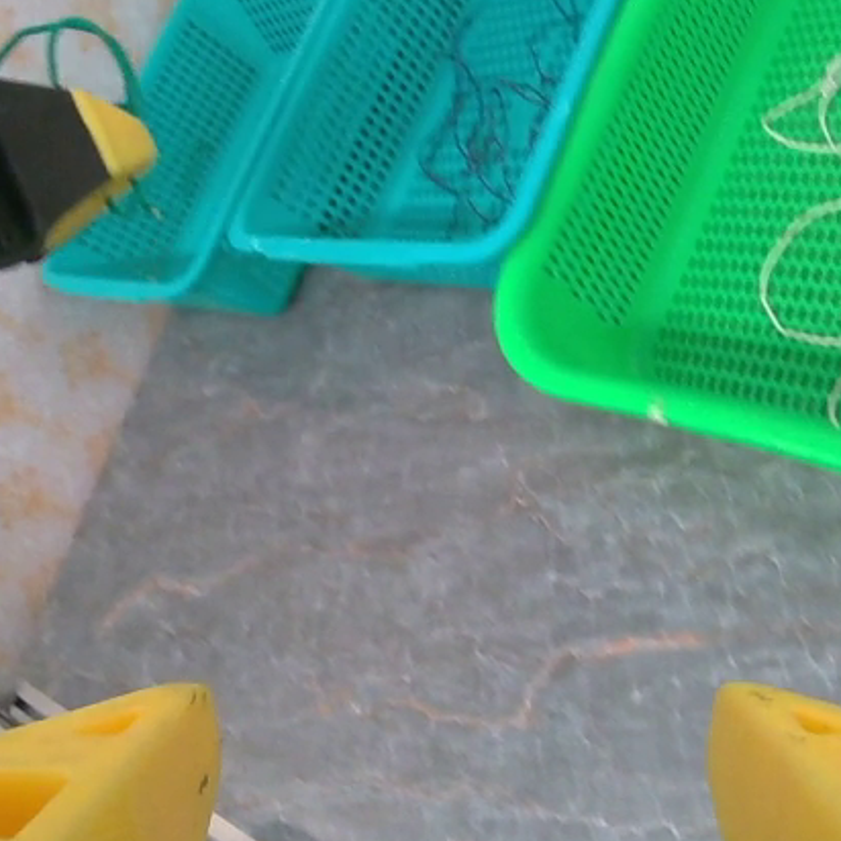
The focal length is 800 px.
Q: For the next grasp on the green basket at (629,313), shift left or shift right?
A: right
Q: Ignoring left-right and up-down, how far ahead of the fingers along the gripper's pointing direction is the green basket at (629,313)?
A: 0.372 meters
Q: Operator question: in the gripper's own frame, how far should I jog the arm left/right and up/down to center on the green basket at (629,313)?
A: 0.098 meters to the right / 0.074 meters down
